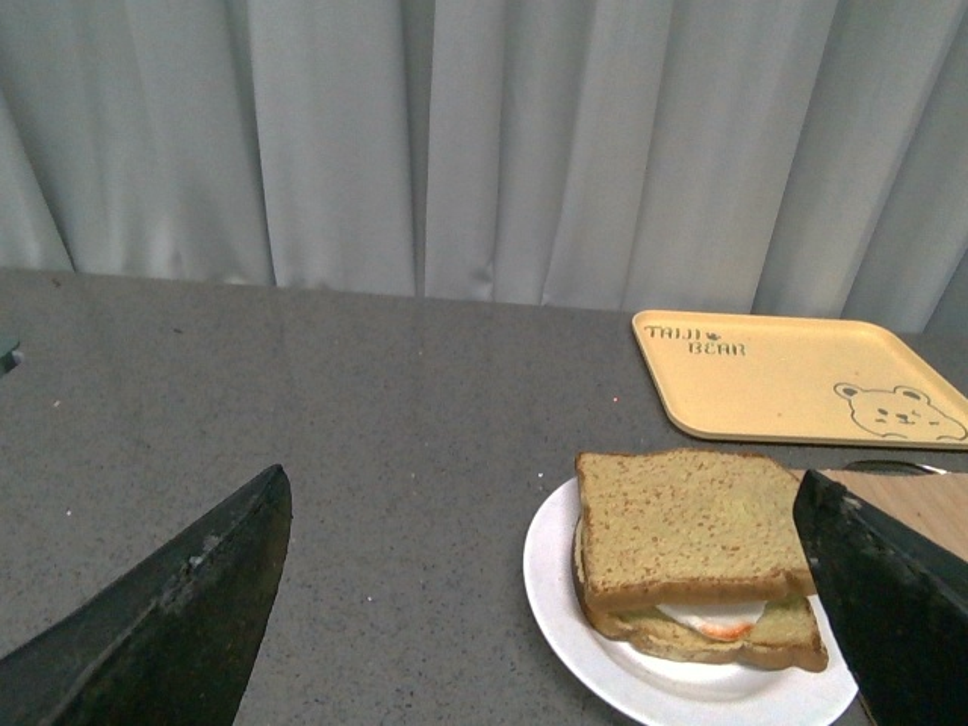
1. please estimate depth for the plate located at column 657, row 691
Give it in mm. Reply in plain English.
Looks like 318 mm.
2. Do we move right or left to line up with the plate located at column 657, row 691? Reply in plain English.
From what I can see, right.
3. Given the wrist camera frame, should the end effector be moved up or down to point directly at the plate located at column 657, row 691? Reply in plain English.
Move down in the image.
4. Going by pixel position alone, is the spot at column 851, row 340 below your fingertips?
No.
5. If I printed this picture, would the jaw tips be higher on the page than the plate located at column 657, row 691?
Yes.
